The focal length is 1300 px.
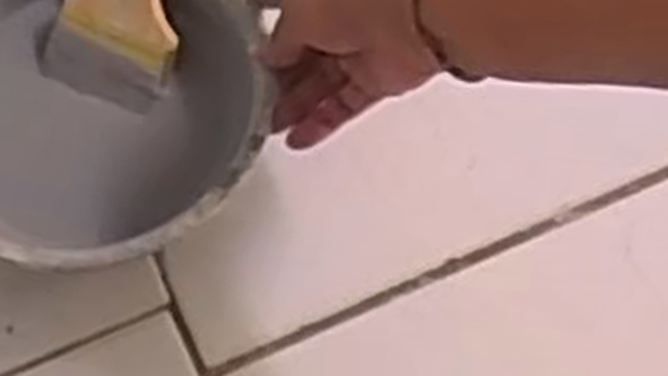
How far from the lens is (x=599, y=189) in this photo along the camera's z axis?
711 millimetres

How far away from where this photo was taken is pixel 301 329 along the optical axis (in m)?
0.68

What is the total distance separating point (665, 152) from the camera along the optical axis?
0.71 metres

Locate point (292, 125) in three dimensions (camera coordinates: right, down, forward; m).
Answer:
(-0.021, -0.032, 0.661)

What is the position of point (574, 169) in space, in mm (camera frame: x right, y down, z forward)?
(132, -10, 710)

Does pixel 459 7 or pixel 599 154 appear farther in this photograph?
pixel 599 154

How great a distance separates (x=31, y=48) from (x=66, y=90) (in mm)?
30

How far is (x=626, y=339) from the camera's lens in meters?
0.67

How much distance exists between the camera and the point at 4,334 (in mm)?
671

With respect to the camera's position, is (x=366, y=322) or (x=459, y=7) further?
(x=366, y=322)

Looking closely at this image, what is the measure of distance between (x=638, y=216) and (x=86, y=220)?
0.972 feet

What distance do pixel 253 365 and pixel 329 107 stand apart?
0.14 metres

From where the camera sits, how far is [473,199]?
2.324ft

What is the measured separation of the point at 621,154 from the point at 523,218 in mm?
64

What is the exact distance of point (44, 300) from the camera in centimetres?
67.6

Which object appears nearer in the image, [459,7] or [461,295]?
[459,7]

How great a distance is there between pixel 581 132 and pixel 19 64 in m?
0.31

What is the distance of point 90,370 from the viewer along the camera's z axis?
67.0 cm

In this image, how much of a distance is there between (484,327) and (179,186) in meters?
0.18

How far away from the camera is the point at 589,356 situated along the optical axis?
2.179 ft

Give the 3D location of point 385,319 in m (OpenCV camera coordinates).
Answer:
(0.027, 0.068, 0.674)
